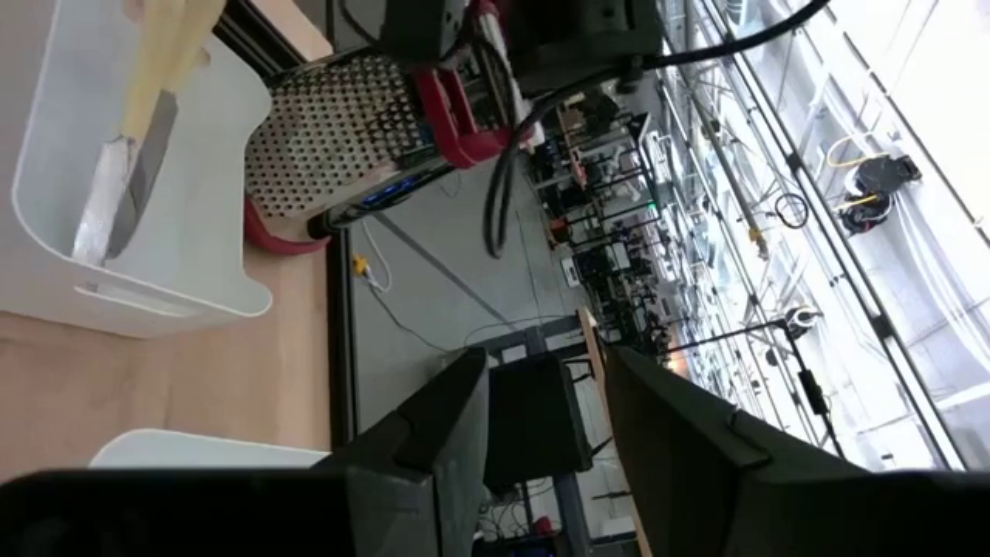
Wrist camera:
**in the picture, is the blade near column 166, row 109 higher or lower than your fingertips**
In the picture, the blade near column 166, row 109 appears higher than the fingertips.

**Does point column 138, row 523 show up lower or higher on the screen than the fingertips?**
In the image, point column 138, row 523 appears lower than the fingertips.

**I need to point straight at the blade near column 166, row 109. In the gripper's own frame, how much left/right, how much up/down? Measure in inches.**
It's 8.5 inches to the left and 1.9 inches up in the gripper's frame.

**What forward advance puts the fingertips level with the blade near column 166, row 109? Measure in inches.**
Around 9.0 inches to go.

